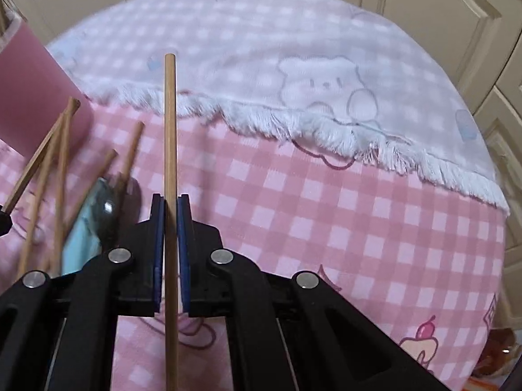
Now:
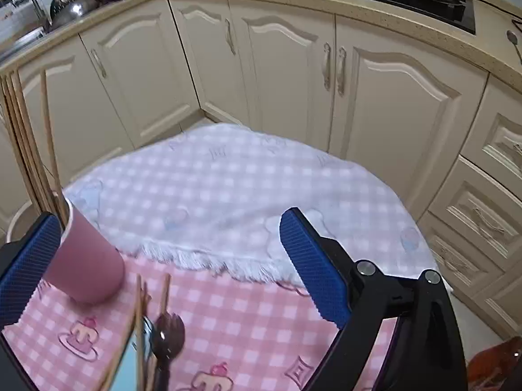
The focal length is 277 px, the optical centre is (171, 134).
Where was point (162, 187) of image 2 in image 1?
[151, 28]
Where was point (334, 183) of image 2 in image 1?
[369, 34]
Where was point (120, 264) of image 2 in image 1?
[87, 113]
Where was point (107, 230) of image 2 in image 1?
[80, 77]
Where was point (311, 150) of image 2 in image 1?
[339, 1]
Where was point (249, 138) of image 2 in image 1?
out of view
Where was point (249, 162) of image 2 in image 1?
[261, 3]
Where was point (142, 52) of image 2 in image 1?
out of view
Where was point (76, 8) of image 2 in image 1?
out of view
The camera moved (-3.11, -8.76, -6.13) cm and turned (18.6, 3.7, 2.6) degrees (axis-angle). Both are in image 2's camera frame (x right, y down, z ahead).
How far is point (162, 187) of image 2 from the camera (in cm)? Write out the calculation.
Same point in image 1: (151, 28)
Lens distortion: too large to triangulate
Depth by eye ≈ 36.2 cm
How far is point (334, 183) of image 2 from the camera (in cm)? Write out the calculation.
Same point in image 1: (369, 34)
Lens distortion: too large to triangulate
Depth by eye ≈ 27.8 cm
